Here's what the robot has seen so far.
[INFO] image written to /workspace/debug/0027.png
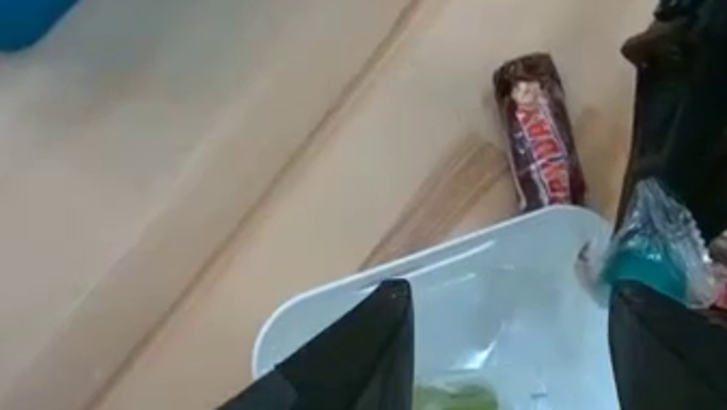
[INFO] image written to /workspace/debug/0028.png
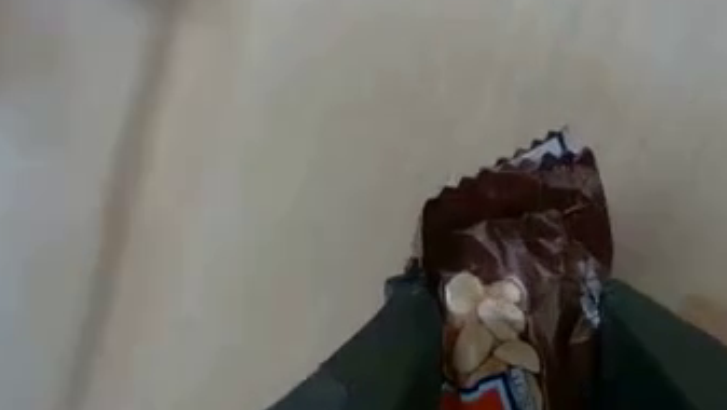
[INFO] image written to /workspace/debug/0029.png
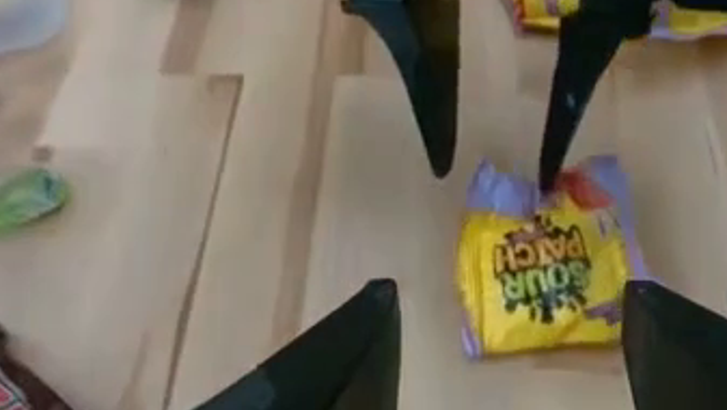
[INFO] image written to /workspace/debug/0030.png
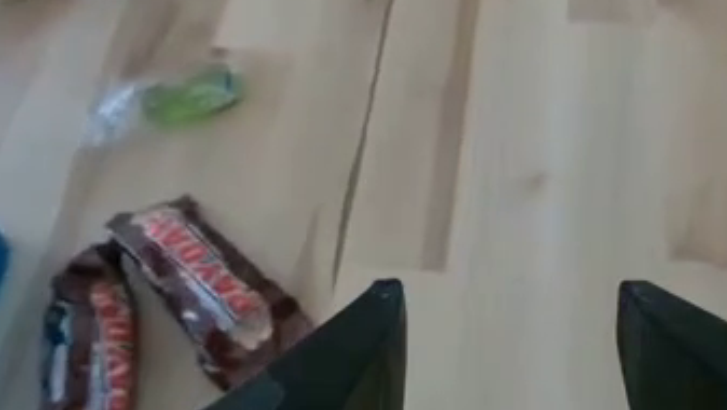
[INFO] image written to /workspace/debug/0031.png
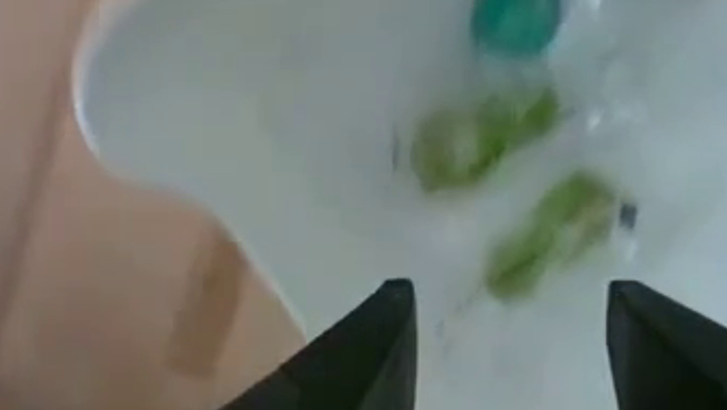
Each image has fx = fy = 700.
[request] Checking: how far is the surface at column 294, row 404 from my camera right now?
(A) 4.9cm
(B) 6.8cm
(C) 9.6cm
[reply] B
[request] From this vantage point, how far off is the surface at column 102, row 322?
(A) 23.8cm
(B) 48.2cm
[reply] A
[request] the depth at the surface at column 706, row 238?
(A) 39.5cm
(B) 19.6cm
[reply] B
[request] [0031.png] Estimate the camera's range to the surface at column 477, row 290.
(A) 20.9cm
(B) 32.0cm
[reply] A
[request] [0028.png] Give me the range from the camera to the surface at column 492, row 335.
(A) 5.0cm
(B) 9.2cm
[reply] B
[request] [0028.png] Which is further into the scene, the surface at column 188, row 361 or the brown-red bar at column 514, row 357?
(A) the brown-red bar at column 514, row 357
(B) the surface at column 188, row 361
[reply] B
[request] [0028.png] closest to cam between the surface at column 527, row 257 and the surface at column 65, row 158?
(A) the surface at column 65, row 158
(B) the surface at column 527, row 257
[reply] B
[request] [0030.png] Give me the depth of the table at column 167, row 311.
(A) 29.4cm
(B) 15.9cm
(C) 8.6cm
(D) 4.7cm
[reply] A
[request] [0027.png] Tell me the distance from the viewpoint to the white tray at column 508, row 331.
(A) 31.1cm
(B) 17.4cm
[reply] A
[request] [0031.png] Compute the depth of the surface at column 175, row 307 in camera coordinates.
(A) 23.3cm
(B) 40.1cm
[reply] A
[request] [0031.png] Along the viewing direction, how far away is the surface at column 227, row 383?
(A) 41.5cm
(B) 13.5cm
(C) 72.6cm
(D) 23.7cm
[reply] D
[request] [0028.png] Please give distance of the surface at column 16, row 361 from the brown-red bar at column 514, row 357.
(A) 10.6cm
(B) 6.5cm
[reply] A
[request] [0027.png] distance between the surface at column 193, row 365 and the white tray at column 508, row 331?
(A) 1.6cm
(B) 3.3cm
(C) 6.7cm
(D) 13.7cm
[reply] D
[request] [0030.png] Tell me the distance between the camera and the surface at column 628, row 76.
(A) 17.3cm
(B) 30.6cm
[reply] B
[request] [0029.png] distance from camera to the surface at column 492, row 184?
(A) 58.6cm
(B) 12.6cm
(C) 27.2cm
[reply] C
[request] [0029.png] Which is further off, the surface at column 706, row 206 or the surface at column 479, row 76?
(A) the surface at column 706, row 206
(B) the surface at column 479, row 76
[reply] B
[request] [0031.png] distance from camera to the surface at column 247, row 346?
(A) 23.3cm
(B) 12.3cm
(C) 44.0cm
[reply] A
